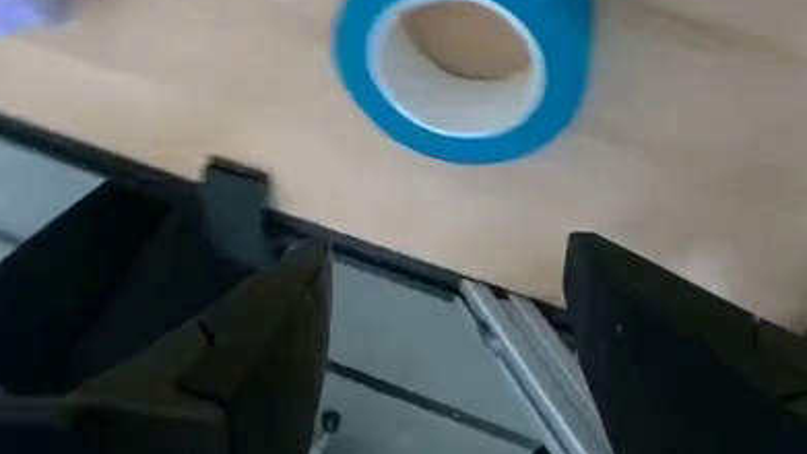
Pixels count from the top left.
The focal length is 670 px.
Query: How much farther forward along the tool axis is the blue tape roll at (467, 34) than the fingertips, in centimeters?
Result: 9.3
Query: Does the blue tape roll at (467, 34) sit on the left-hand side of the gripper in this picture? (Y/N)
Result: N
